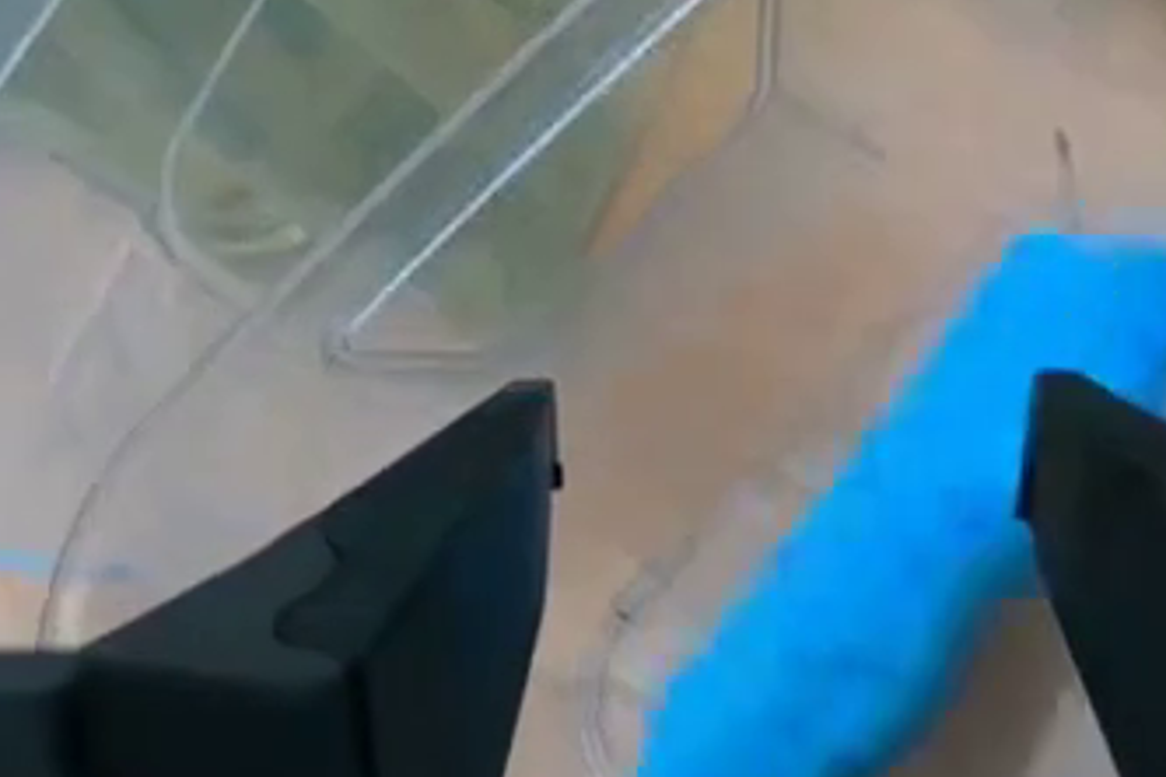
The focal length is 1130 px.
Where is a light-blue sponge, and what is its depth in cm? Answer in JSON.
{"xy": [950, 505], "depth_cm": 17.8}
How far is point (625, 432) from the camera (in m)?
0.230
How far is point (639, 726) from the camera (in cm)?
20.2
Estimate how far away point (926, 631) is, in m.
0.172
